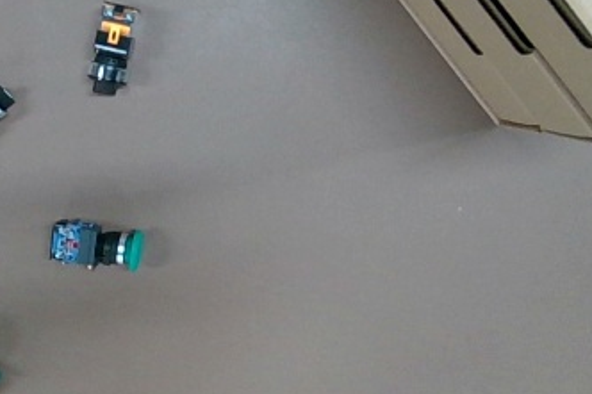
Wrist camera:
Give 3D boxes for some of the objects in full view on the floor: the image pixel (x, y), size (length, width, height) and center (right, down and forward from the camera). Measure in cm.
small black device: [113, 40], [7.6, 3.2, 3.5], [-15.3, -12.4, 57.1] cm

